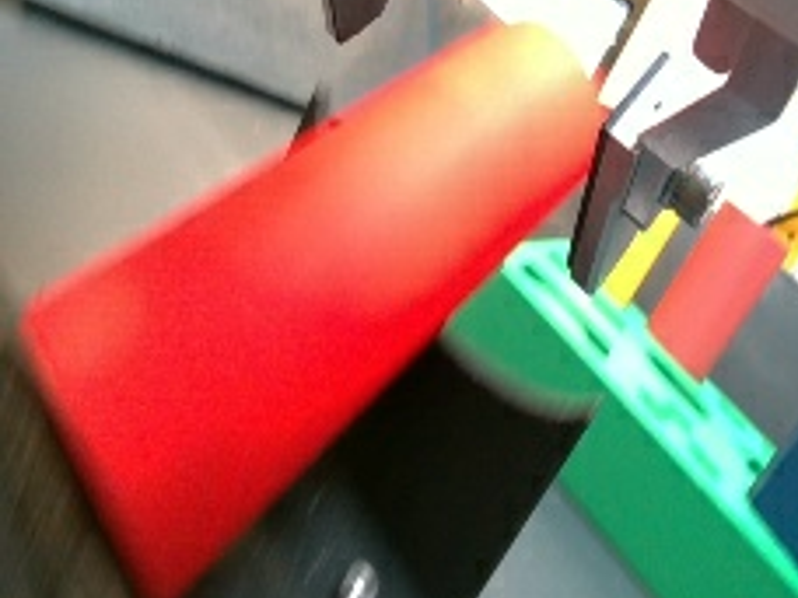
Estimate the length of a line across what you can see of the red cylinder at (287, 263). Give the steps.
Physical size ≈ 13.7 cm
Endpoints: (82, 473), (520, 26)
Size in the image = √((520 - 82)² + (473 - 26)²) = 626 px
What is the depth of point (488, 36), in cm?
16.5
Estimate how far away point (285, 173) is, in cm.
11.7
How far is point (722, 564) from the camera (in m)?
0.251
